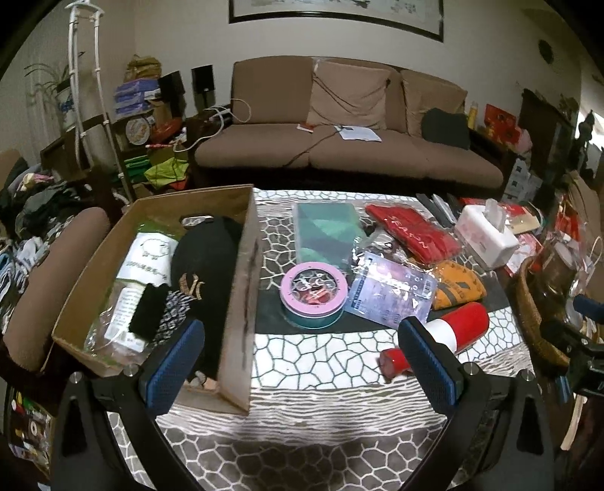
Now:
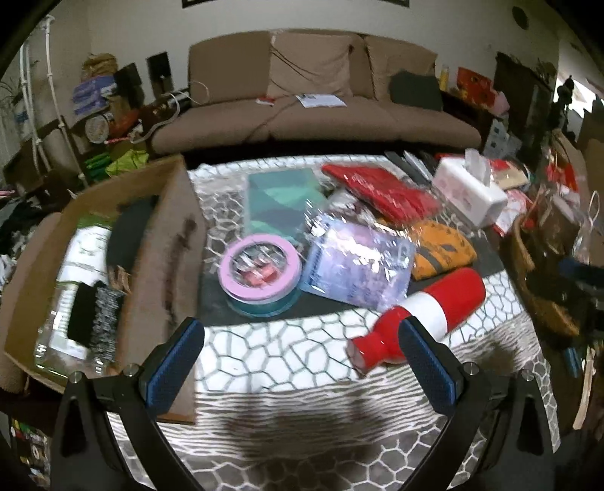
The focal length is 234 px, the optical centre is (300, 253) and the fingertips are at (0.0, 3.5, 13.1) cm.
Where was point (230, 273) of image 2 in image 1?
[290, 291]
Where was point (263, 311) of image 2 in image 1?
[314, 325]
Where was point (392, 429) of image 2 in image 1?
[407, 425]
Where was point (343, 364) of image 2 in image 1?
[374, 370]
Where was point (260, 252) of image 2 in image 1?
[315, 277]
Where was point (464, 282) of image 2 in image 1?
[473, 314]
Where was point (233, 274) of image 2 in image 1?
[292, 292]
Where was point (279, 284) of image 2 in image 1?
[331, 305]
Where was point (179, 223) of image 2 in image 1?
[252, 245]
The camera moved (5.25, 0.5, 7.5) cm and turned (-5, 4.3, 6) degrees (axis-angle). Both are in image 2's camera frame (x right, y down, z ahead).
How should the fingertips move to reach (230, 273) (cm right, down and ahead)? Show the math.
Same point in image 1: (290, 291)
Lens distortion: too large to triangulate
Estimated depth ≈ 29.2 cm
Right of the camera ≈ -9.1 cm
Down from the camera ≈ 2.5 cm
From the fingertips = (right, down, depth) - fingertips = (-9.1, 2.5, 29.2) - (0.0, 3.5, 13.1) = (-9.1, -1.0, 16.1) cm
Would closing now pinch that exact spot? no
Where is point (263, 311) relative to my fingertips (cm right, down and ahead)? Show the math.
Same point in image 1: (314, 325)
Lens distortion: small
With the camera's turn undone = (314, 325) rotated by (5, -4.3, -6) degrees = (303, 302)
Parallax in x = 303 - 263 = 40 px
Pixels from centre = 303 - 300 = 3 px
Depth = (focal length · move right - pixels from centre · move ahead) / parallax = (234 · 5.25 - 3 · 7.5) / 40 = (1228.5 - 22.5) / 40 = 1206 / 40 = 30.1 cm
Right of the camera ≈ -5.0 cm
Down from the camera ≈ 7.7 cm
From the fingertips = (right, down, depth) - fingertips = (-5.0, 7.7, 30.1) - (0.0, 3.5, 13.1) = (-5.0, 4.2, 17.0) cm
Would closing now pinch that exact spot? no
